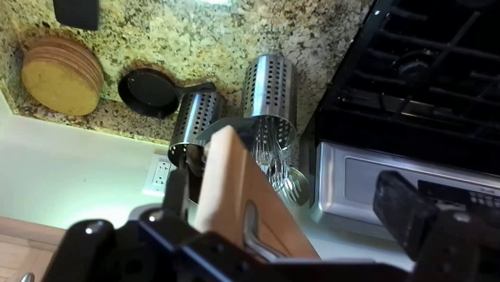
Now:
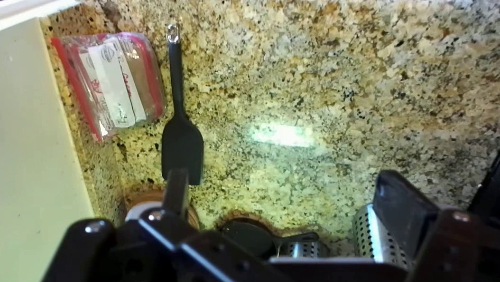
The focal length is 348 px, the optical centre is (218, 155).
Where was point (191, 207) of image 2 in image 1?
[94, 56]
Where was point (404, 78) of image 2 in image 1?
out of view
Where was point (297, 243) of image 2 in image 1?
[197, 94]
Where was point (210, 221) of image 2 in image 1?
[115, 72]
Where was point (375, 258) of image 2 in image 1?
[254, 102]
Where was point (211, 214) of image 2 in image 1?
[115, 64]
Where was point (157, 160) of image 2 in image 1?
[49, 1]
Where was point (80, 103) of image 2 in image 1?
out of view
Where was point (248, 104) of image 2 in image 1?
out of view
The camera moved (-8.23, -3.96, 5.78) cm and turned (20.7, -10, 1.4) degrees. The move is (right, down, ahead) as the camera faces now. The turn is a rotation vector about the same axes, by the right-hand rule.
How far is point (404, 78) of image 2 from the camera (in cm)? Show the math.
Same point in image 1: out of view, so can't triangulate
Depth ≈ 56.6 cm
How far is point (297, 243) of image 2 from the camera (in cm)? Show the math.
Same point in image 1: (197, 94)
Lens distortion: small
Without the rotation = (197, 94) rotated by (-20.7, 10, -1.4) degrees = (259, 221)
Parallax in x = 259 - 297 = -38 px
Pixels from centre = 259 - 218 = 41 px
Depth = (focal length * move right - pixels from centre * move ahead) / parallax = (348 * (-8.23) - 41 * 5.78) / (-38) = (-2864.04 - 236.98) / (-38) = -3101.02 / (-38) = 81.6 cm
